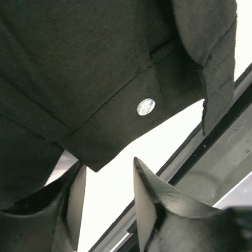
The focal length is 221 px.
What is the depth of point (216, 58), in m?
0.108
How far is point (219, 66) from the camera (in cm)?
11.2
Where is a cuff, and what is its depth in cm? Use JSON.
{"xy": [113, 134], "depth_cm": 13.3}
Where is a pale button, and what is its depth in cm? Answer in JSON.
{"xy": [146, 106], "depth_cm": 13.1}
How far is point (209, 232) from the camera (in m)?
0.040
